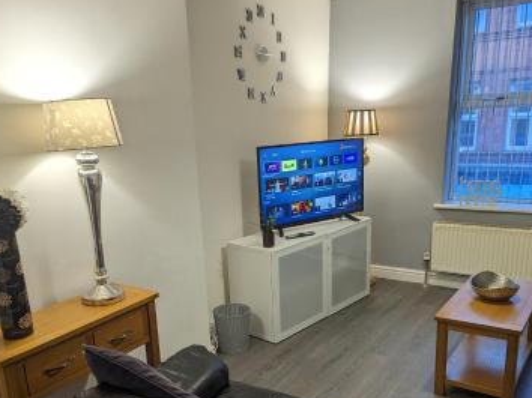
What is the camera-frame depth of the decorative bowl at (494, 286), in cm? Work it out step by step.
Edge pixels: (470, 280), (518, 291)
Real size parallel to the image plane ≈ 28.8 cm
Size in pixels = √((518 - 470)² + (291 - 280)²) = 49 px
Focal length ≈ 520 px
Distance from the camera = focal length · real size / size in pixels = 520 · 28.8 / 49 = 305.6 cm
